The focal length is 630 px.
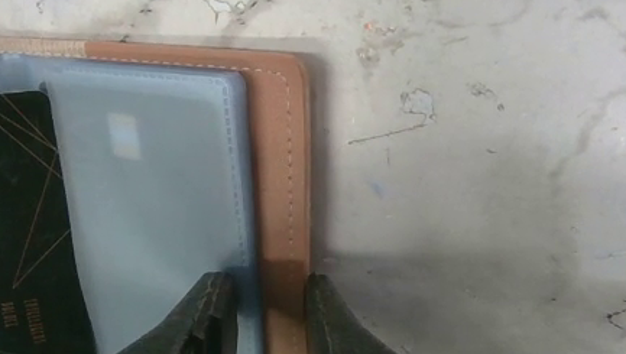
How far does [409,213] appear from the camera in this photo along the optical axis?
0.454 feet

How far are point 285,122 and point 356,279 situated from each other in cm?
4.2

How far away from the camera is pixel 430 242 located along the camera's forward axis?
139 millimetres

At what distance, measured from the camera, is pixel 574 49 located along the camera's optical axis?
0.116 m

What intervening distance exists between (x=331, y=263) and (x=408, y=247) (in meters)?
0.020

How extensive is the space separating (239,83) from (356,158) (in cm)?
3.0

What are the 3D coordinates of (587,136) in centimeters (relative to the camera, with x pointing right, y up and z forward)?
(5.2, 0.8, 12.0)

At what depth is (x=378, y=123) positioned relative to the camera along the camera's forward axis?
0.440 feet

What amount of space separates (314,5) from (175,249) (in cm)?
6.7

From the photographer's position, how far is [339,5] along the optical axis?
12.9 centimetres

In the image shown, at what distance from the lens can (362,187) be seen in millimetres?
141

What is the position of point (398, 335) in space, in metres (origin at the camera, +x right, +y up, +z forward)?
(0.020, -0.038, 0.150)

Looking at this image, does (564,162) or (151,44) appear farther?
(151,44)

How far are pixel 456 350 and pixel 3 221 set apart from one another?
11.7cm

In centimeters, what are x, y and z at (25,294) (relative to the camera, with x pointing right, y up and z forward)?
(-7.8, -3.2, 16.6)

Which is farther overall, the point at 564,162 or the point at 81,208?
the point at 81,208

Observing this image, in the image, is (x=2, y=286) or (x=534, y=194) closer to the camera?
(x=534, y=194)

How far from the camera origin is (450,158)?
0.131 meters

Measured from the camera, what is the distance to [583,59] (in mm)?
116

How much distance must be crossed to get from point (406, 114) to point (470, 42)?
0.75 inches

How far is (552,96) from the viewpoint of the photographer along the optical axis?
0.394 feet
